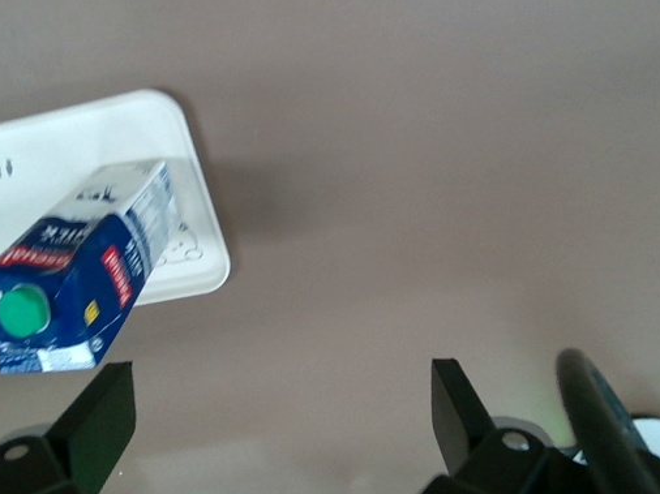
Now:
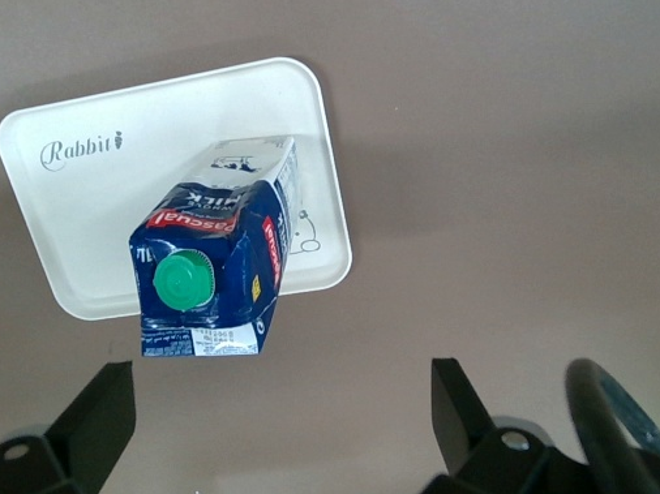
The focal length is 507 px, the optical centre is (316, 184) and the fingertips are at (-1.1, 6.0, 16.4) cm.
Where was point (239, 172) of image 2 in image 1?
[99, 203]
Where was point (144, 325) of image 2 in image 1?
out of view
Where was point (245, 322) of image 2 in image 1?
[80, 342]
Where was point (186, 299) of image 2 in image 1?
[25, 327]
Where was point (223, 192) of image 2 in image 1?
[78, 224]
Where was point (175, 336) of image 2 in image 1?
[24, 356]
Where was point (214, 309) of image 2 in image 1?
[51, 333]
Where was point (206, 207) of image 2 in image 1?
[58, 241]
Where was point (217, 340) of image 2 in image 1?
[58, 358]
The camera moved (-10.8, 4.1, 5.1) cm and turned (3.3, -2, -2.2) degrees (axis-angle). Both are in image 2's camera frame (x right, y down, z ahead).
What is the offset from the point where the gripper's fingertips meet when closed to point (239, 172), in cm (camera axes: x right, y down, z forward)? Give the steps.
Match in image 1: (99, 203)
Lens distortion: small
With the camera's turn undone = (99, 203) rotated by (-3.3, 2, 2.2) degrees = (118, 224)
Parallax in x = 118 - 239 = -121 px
Pixels from centre = 118 - 316 = -198 px
Depth = (focal length * move right - pixels from centre * move ahead) / parallax = (507 * (-10.8) - (-198) * 5.1) / (-121) = (-5475.6 - (-1009.8)) / (-121) = -4465.8 / (-121) = 36.9 cm
Right of the camera = (x - centre x) * depth / focal length = (239 - 316) * 36.9 / 507 = -5.6 cm
Down from the camera = (y - centre y) * depth / focal length = (172 - 184) * 36.9 / 507 = -0.9 cm
Offset = (right, down, depth) - fingertips = (-5.6, -0.9, 36.9) - (-1.1, 6.0, 16.4) = (-4.5, -6.9, 20.5) cm
Would closing now pinch that exact spot? no
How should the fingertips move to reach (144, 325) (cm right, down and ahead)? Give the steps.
Match in image 1: out of view, so can't triangulate
Depth: about 28.1 cm
Right of the camera = (x - centre x) * depth / focal length = (144 - 316) * 28.1 / 507 = -9.5 cm
Down from the camera = (y - centre y) * depth / focal length = (325 - 184) * 28.1 / 507 = 7.8 cm
Offset = (right, down, depth) - fingertips = (-9.5, 7.8, 28.1) - (-1.1, 6.0, 16.4) = (-8.4, 1.8, 11.7) cm
Would closing now pinch that exact spot? no
